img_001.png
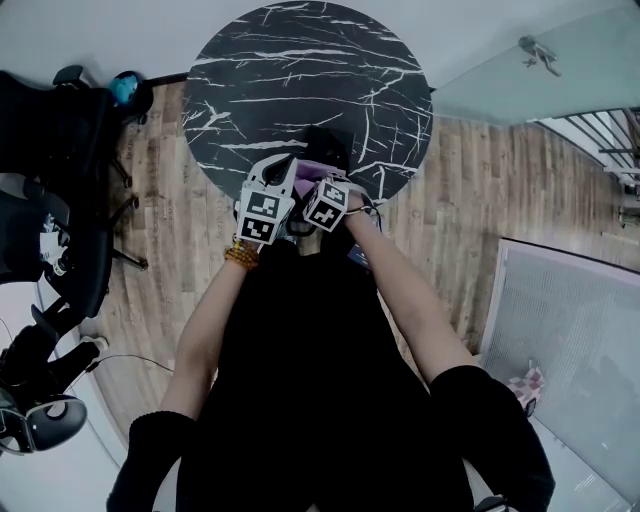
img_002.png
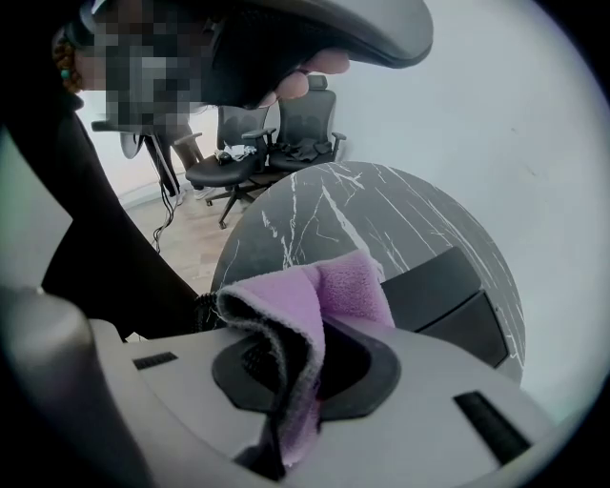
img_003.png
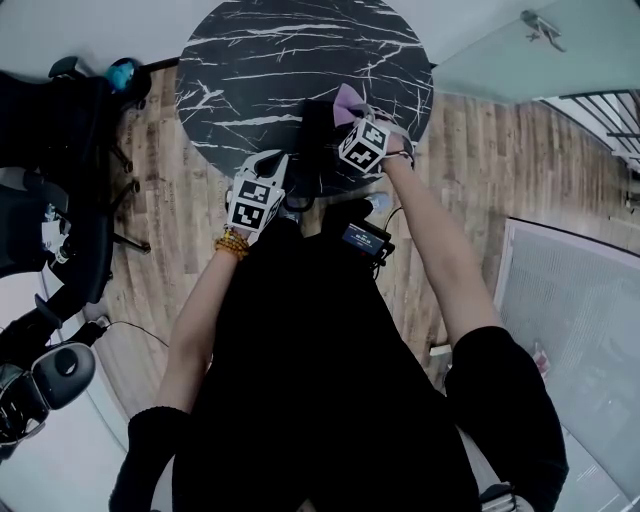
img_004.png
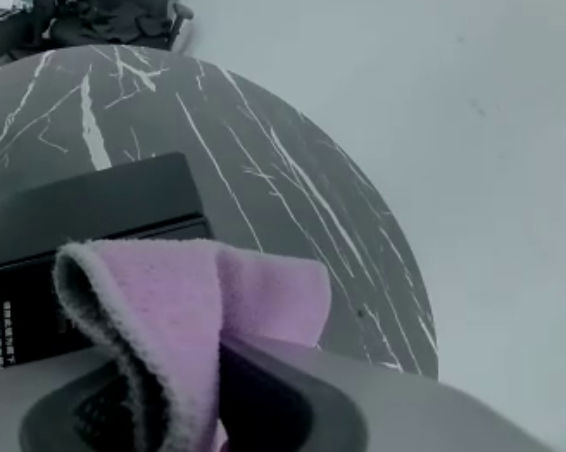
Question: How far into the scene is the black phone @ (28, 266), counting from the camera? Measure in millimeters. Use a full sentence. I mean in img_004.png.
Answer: The depth at the black phone @ (28, 266) is 92 mm.

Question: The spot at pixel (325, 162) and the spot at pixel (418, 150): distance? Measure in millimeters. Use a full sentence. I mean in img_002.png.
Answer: Between the spot at pixel (325, 162) and the spot at pixel (418, 150), the distance is 656 mm.

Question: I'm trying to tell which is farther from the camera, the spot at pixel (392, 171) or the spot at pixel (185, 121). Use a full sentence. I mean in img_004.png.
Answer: Comparing how far the spot at pixel (392, 171) and the spot at pixel (185, 121) are from the camera, the farther is the spot at pixel (392, 171).

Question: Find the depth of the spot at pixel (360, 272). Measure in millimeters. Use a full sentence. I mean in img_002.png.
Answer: The estimated depth of the spot at pixel (360, 272) from the camera is 113 mm.

